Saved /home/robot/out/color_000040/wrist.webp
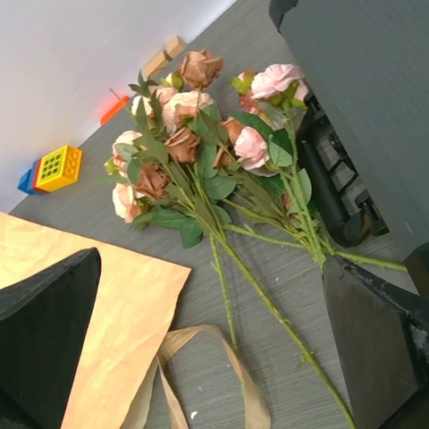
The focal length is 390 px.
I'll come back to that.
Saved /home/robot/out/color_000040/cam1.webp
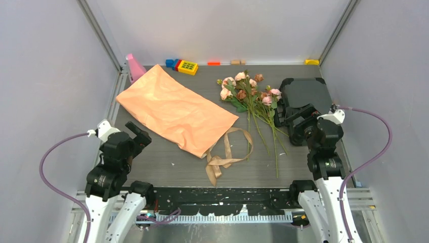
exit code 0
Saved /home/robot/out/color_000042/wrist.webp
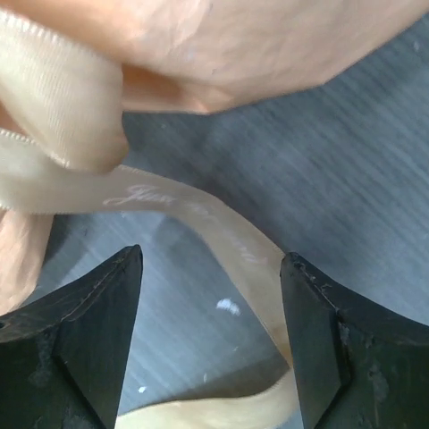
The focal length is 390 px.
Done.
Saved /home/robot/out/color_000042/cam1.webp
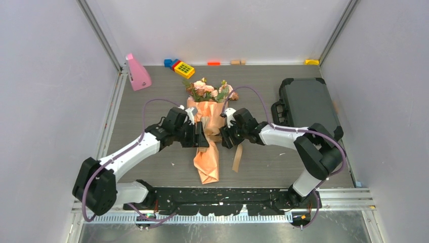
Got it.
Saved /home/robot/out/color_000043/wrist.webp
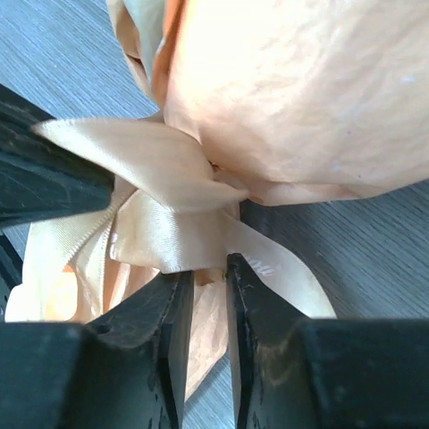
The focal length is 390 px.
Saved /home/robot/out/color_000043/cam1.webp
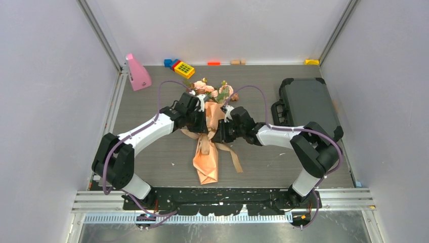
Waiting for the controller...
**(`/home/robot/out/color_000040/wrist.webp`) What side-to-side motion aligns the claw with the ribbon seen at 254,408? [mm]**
right: 39mm

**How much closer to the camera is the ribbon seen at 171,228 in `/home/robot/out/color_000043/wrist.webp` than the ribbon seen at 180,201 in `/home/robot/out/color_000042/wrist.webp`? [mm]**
37mm

